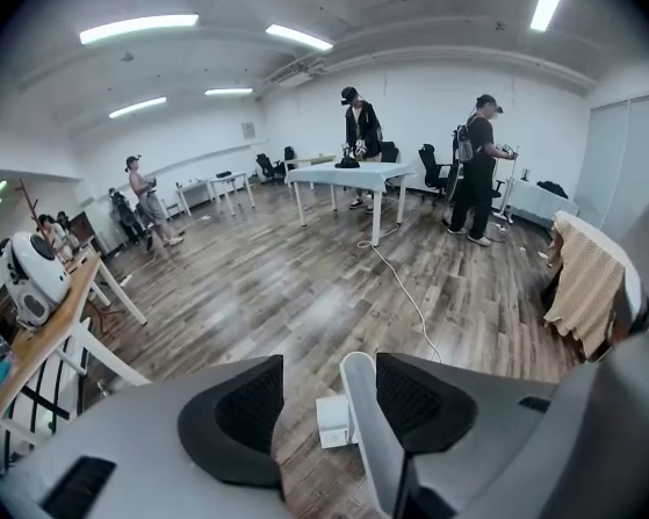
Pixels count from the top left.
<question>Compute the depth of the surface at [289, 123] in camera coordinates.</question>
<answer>4.92 meters</answer>
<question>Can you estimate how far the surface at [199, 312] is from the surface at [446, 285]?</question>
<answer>2.09 meters</answer>
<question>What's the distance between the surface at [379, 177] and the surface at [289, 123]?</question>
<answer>5.38 meters</answer>
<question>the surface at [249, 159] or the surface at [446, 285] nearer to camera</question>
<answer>The surface at [446, 285]</answer>
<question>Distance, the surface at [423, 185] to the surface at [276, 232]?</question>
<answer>3.23 meters</answer>
